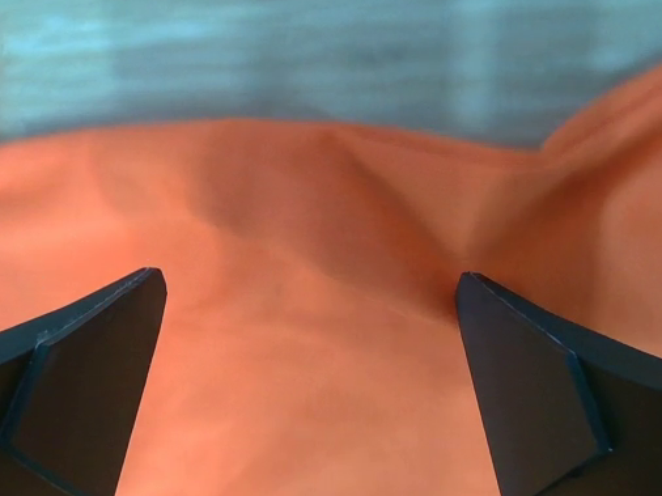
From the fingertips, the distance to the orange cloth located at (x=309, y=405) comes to 6.2 centimeters.
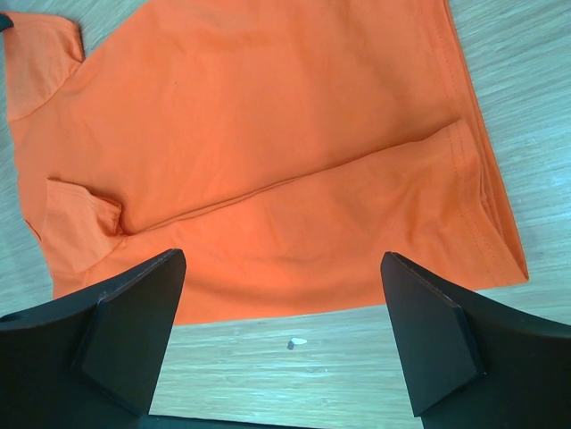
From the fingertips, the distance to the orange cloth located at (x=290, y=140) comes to 16.5 centimeters.
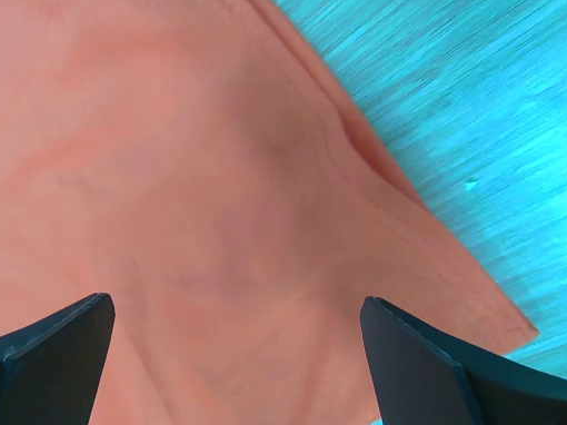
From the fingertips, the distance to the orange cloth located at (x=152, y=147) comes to 11.8 centimeters.
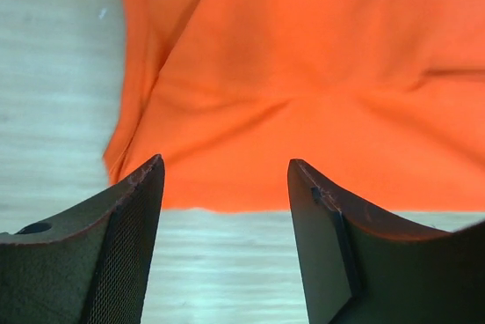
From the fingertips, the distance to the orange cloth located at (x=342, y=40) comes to 14.5 centimeters.
